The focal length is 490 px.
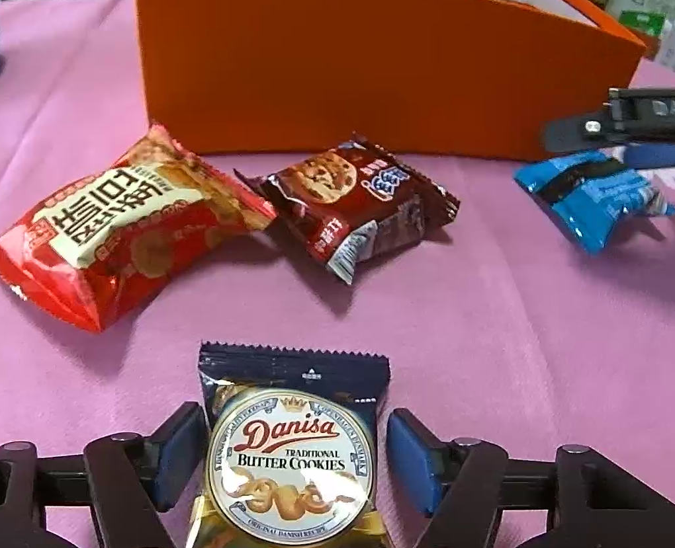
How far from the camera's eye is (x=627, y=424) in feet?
0.600

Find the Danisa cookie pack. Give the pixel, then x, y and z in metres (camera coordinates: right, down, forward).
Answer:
[291, 457], at (-0.012, 0.048, 0.123)

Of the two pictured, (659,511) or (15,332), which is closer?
(659,511)

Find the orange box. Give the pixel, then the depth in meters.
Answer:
(356, 80), 0.234 meters

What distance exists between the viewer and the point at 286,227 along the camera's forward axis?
8.93 inches

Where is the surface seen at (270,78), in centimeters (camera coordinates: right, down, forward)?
(-3.1, -9.5, 22.5)

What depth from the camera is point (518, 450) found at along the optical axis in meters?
0.170

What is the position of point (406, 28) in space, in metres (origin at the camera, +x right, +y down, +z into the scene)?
(0.034, -0.117, 0.214)

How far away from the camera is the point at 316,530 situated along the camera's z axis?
0.111 meters

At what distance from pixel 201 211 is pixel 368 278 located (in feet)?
0.251

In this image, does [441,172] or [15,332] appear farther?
[441,172]

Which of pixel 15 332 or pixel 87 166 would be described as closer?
pixel 15 332

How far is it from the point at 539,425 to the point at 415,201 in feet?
0.364

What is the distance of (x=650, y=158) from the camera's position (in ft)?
0.911

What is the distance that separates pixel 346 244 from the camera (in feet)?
0.646

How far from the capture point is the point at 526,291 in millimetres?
224

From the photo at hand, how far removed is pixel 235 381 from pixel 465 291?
0.120 m

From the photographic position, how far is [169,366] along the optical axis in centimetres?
17.3

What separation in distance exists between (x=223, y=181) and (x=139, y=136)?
3.79 inches
